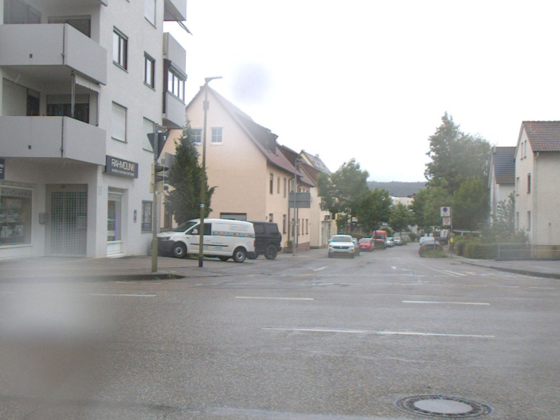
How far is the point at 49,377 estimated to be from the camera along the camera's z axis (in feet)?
22.8

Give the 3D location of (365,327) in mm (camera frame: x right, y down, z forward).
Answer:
(1129, 1483, 9958)

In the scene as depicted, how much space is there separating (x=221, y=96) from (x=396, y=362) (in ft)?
163

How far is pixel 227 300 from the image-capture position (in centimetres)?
1297

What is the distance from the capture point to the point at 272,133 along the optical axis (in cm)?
5886

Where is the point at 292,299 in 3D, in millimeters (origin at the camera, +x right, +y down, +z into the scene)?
(209, 1482, 12966)

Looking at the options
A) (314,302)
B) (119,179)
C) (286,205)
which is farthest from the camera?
(286,205)

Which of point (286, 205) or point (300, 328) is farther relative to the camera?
point (286, 205)

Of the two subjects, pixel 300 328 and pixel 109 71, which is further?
pixel 109 71

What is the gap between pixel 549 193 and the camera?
57330 millimetres

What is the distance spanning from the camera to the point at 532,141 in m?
58.3

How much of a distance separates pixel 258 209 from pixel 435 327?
1661 inches

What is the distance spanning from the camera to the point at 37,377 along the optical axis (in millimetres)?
6933

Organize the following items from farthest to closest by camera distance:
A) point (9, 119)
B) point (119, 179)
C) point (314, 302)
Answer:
point (119, 179), point (9, 119), point (314, 302)

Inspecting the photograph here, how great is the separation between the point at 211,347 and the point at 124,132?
2194 centimetres

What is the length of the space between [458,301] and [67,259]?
619 inches

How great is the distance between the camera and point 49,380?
6941mm

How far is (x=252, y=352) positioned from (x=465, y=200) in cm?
7493

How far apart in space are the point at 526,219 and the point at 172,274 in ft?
151

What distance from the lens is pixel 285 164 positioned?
6146 centimetres

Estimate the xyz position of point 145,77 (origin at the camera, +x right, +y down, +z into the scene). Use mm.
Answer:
(-5881, -5508, 32093)

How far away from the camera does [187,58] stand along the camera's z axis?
38941 millimetres
